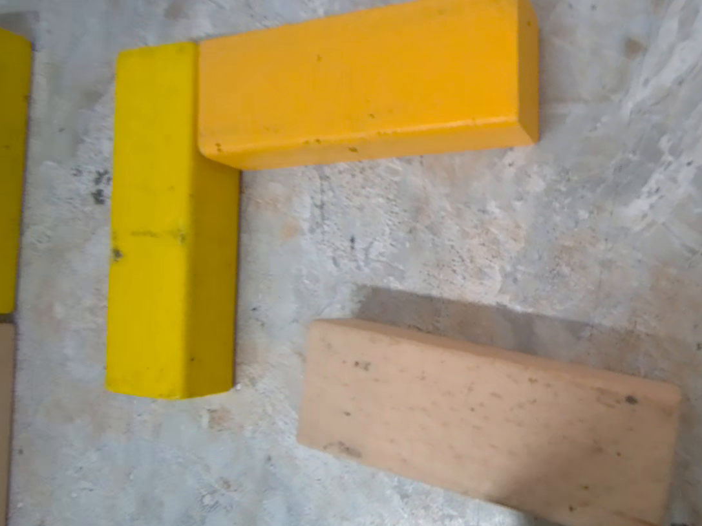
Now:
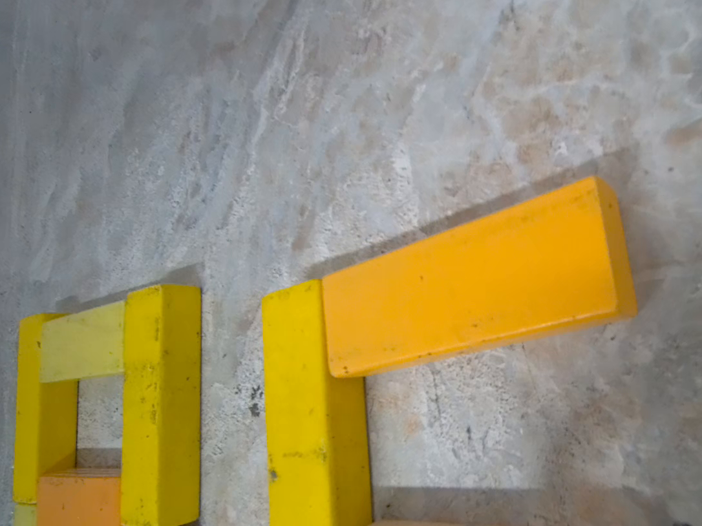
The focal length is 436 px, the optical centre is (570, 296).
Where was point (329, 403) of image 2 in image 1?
[194, 183]
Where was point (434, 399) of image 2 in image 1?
[319, 204]
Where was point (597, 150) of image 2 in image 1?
out of view
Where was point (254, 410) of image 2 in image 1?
[98, 197]
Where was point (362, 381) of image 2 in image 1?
[238, 176]
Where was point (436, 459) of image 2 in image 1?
[313, 266]
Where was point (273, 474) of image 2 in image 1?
[116, 255]
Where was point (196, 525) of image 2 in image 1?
[9, 318]
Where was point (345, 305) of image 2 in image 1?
[224, 75]
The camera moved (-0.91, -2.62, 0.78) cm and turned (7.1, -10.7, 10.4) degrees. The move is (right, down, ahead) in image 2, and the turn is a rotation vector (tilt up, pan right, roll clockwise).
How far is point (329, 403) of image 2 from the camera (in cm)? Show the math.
Match in image 1: (194, 183)
Lens distortion: small, but non-square pixels can throw off triangulation
Estimated depth ≈ 13.0 cm
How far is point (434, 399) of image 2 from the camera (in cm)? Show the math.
Match in image 1: (319, 204)
Lens distortion: small, but non-square pixels can throw off triangulation
Estimated depth ≈ 13.1 cm
